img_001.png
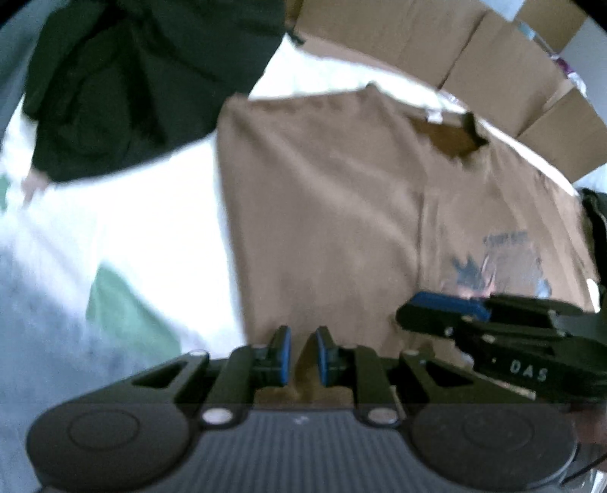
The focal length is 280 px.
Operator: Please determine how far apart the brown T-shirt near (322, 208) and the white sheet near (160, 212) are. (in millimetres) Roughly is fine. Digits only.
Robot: 102
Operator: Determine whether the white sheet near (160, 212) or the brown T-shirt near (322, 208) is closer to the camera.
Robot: white sheet
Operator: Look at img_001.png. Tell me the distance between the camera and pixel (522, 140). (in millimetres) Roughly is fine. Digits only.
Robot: 364
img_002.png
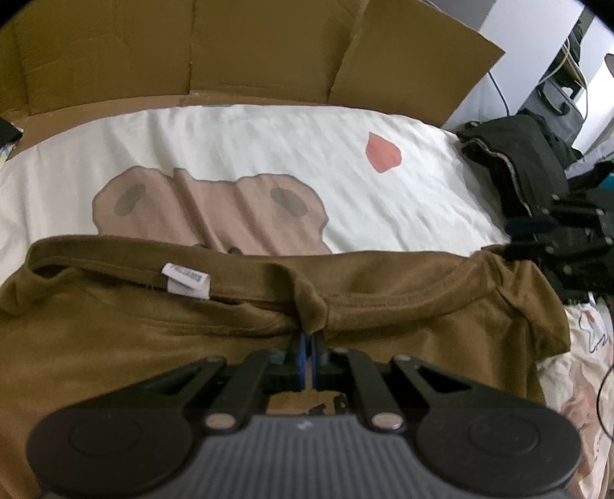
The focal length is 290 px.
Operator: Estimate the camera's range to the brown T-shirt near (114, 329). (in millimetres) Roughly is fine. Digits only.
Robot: 136
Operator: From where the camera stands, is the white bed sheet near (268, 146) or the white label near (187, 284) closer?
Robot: white label
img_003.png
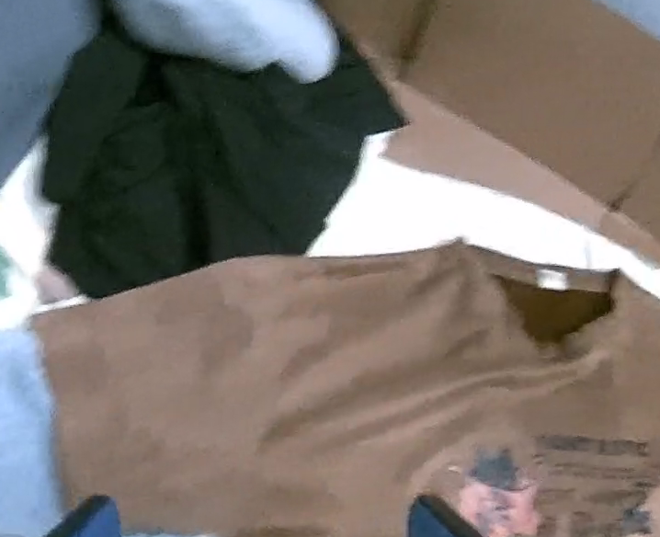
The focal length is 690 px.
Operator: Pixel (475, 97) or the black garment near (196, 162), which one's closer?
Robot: black garment near (196, 162)
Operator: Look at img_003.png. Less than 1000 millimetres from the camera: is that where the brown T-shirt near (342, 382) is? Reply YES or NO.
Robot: YES
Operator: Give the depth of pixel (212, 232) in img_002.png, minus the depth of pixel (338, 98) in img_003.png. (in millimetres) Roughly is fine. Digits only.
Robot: -382
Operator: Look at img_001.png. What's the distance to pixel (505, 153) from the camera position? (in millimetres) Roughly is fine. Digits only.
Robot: 312
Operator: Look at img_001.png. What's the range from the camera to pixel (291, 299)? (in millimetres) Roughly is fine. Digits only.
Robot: 158
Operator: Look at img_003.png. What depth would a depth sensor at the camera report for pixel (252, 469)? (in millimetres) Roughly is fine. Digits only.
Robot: 457
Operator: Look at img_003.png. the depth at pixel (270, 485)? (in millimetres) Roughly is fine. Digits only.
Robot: 458
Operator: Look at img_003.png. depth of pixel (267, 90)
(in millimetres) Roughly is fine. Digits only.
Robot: 528
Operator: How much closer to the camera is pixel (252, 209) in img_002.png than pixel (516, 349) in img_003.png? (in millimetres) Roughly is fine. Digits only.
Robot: 352
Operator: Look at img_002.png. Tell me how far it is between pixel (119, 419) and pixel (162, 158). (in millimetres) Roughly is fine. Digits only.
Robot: 229
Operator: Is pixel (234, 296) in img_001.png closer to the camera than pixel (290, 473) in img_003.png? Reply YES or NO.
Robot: YES
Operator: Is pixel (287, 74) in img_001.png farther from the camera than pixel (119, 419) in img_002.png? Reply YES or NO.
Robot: YES
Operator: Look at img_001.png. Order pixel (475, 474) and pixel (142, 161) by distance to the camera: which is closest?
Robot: pixel (475, 474)
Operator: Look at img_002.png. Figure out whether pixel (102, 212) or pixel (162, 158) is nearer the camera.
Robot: pixel (102, 212)
